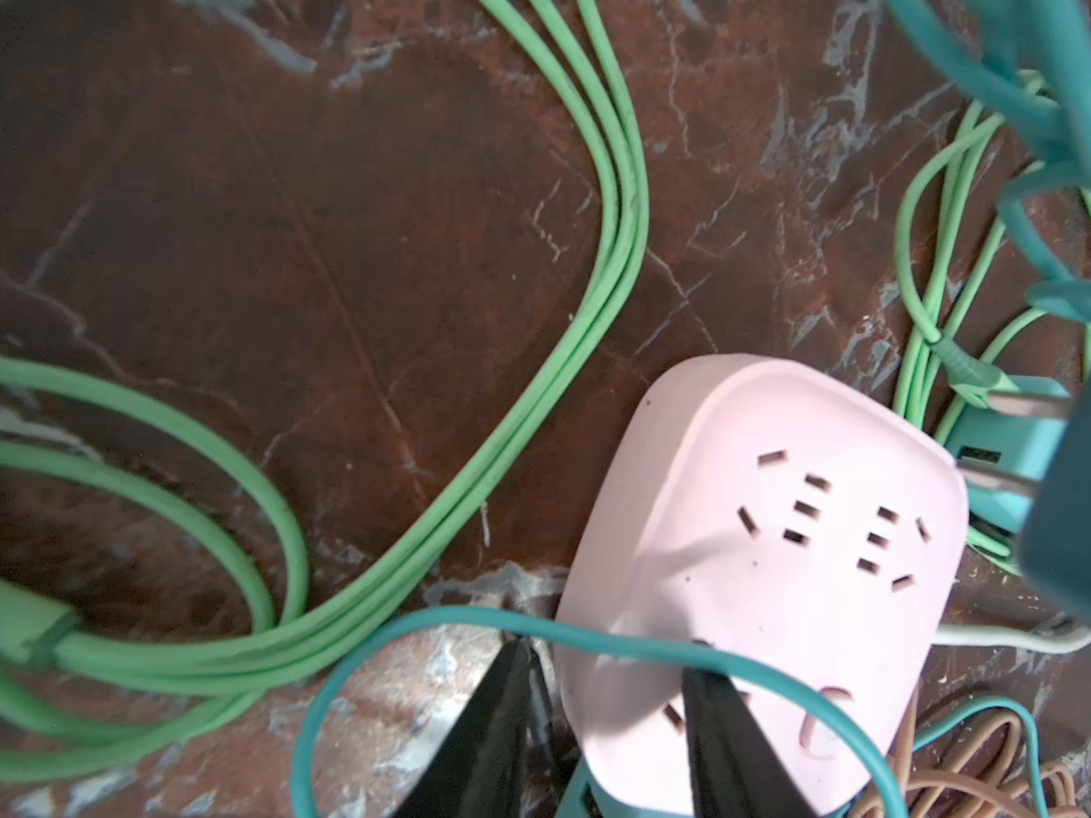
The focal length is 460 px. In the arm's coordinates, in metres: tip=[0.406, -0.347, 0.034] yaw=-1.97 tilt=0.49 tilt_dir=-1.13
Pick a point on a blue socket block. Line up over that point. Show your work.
Blue socket block: at (1015, 444)
Spot straight below the gripper: (602, 672)
Offset right in the image ≈ 0.140 m
Offset up in the image ≈ 0.034 m
Image right, in the arm's axes = (cos(yaw), sin(yaw)) = (cos(-1.97), sin(-1.97)) = (-0.389, -0.921)
Image up, in the arm's axes = (-sin(yaw), cos(yaw)) = (0.921, -0.389)
Move = offset right × image right + offset up × image up = 0.140 × (-0.389, -0.921) + 0.034 × (0.921, -0.389) = (-0.023, -0.142) m
New position = tip + move = (0.406, -0.347) + (-0.023, -0.142) = (0.383, -0.489) m
Length of the move = √((-0.023)² + (-0.142)²) = 0.144 m
Already lined up (within 0.02 m)? 0.144 ≥ 0.02, so no
